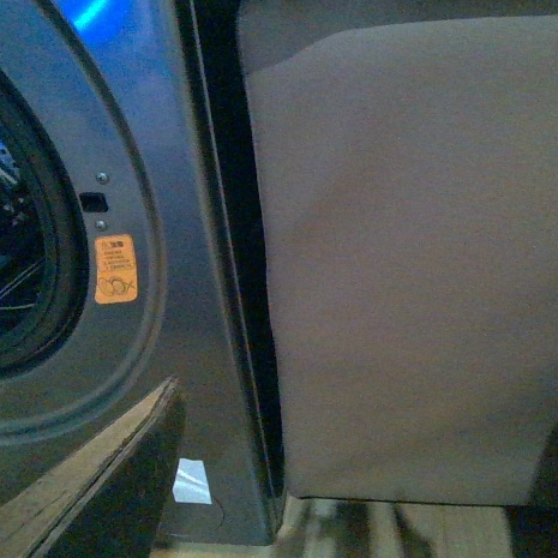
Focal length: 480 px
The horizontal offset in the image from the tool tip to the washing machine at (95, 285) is 20.4 cm left.
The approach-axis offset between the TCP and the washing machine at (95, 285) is 25.6 cm.
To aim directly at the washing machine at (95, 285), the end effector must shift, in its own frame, down.
